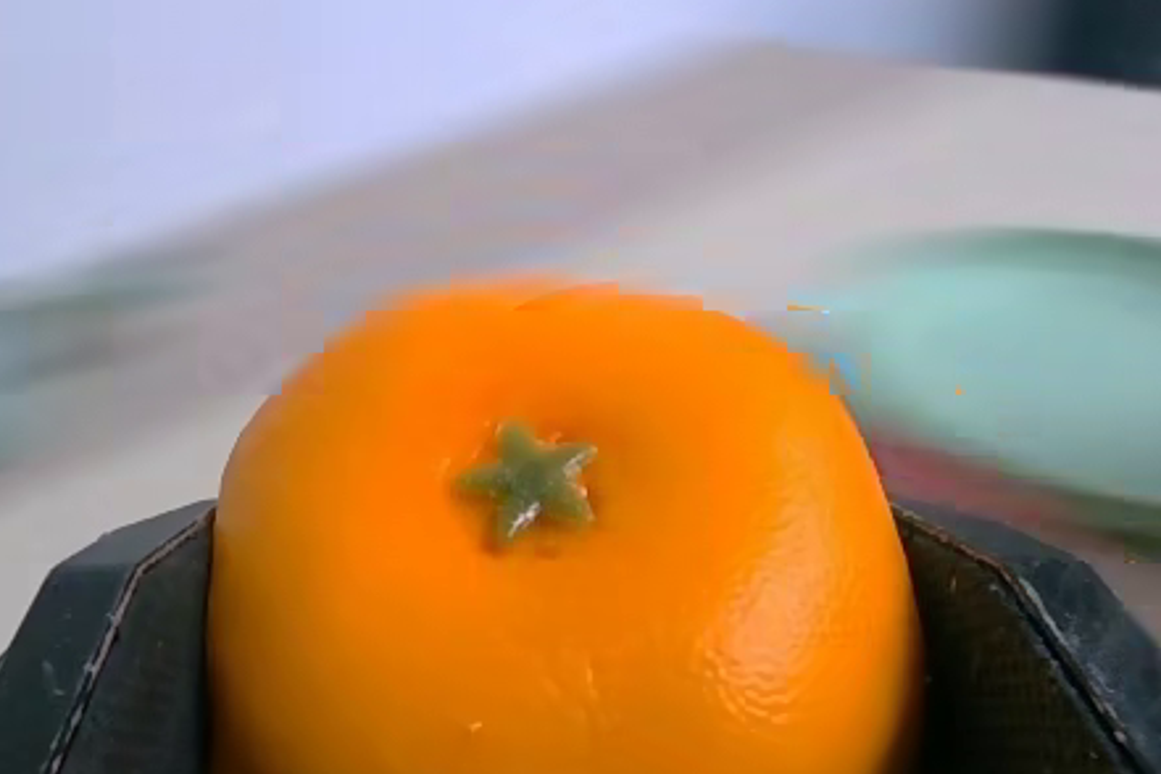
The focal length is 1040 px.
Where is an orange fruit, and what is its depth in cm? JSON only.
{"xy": [556, 677], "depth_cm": 7.2}
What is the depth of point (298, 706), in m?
0.075
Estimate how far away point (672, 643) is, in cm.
7.2
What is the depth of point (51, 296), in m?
0.509
